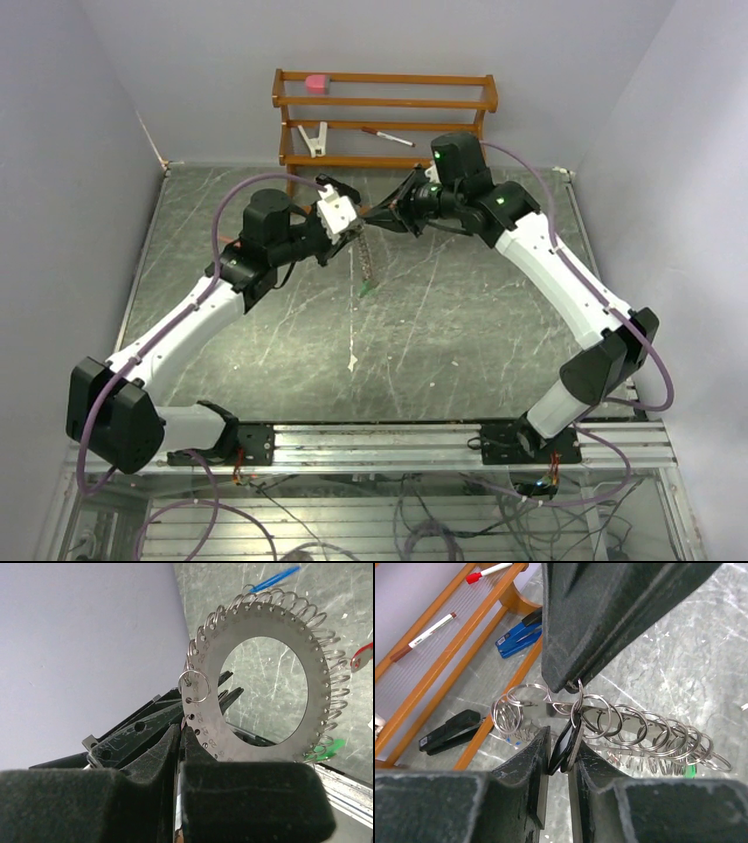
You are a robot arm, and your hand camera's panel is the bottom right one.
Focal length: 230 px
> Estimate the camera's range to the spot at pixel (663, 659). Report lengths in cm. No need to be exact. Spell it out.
forty-four centimetres
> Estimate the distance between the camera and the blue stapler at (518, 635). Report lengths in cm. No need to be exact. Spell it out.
fifty-two centimetres
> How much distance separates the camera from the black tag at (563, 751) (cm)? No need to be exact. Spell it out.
eleven centimetres
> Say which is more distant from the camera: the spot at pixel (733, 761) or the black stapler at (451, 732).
the black stapler at (451, 732)
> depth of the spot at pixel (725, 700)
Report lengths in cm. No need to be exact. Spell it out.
thirty-eight centimetres
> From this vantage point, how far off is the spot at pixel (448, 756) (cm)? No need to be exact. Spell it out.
forty-eight centimetres
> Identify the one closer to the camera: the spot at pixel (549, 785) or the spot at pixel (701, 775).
the spot at pixel (701, 775)
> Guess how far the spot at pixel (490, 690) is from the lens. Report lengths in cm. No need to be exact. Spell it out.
fifty-three centimetres
